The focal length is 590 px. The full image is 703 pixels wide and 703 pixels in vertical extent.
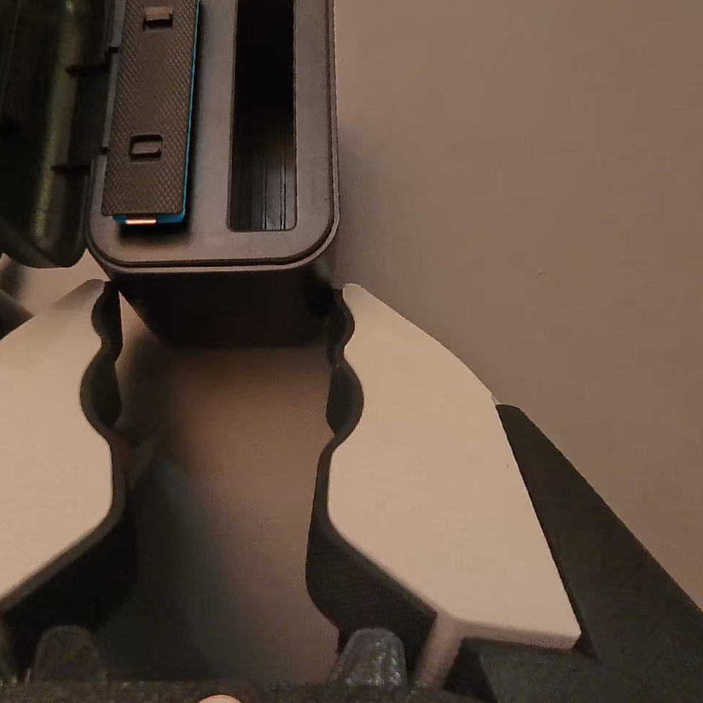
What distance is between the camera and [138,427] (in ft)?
0.456

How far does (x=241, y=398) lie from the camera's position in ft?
0.471

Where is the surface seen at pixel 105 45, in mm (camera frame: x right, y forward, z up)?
(-54, 118, 68)

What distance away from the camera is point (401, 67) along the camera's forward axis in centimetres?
17.6

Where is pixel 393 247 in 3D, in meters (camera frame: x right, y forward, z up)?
(0.009, 0.159, 0.028)

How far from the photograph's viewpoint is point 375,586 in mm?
70

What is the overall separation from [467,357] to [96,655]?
113 millimetres

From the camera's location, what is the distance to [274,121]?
0.124 metres

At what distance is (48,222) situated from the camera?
98 mm

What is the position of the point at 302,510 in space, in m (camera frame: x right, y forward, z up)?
(-0.013, 0.137, -0.036)

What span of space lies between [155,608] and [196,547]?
0.016m

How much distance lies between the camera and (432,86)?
0.572 feet

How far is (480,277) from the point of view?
0.519 ft

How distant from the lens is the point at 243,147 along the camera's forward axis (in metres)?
0.118
